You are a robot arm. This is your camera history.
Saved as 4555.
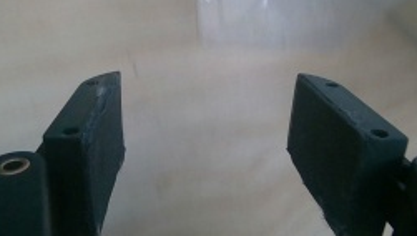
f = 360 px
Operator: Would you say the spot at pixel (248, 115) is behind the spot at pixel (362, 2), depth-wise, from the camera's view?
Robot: No
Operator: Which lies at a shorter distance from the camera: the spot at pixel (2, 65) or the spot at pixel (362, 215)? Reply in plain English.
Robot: Comparing the spot at pixel (2, 65) with the spot at pixel (362, 215), the nearer to the camera is the spot at pixel (362, 215).
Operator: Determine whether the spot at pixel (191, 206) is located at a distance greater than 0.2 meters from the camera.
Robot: No
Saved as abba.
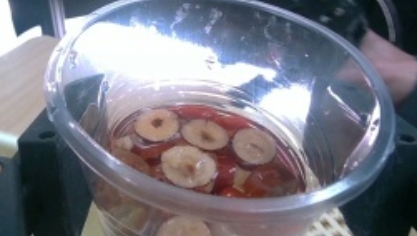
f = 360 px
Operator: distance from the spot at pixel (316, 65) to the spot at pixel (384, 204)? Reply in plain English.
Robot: The vector from the spot at pixel (316, 65) to the spot at pixel (384, 204) has a length of 0.045 meters.
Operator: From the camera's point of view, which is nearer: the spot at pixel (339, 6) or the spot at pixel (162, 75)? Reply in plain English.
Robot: Of the spot at pixel (162, 75) and the spot at pixel (339, 6), the one nearer the lens is the spot at pixel (162, 75).
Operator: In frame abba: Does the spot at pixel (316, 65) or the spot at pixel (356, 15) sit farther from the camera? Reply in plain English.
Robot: Of the spot at pixel (316, 65) and the spot at pixel (356, 15), the one sitting further away is the spot at pixel (356, 15).
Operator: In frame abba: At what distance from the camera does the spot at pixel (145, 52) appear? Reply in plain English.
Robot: Looking through the camera, the spot at pixel (145, 52) is about 0.126 meters away.
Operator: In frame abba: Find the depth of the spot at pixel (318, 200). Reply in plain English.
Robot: The spot at pixel (318, 200) appears at a camera distance of 0.064 meters.
